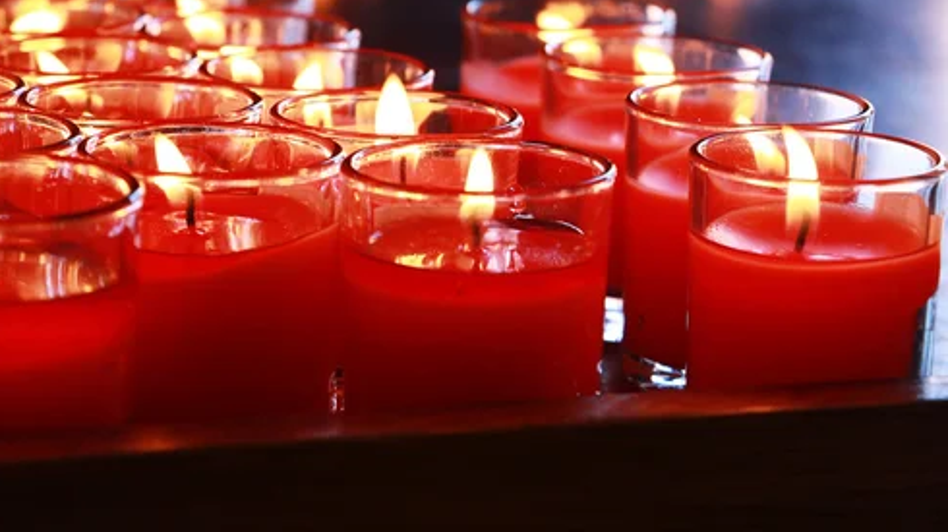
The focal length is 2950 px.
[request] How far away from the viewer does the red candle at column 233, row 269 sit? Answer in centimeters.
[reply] About 61.0 cm.
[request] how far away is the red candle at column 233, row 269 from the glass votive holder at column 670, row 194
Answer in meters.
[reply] About 0.114 m.
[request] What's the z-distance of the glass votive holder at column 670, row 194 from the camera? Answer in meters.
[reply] About 0.668 m.
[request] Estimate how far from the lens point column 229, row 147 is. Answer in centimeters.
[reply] About 64.1 cm.
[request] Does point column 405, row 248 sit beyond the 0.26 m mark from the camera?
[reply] Yes.
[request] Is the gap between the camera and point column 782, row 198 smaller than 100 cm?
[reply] Yes.
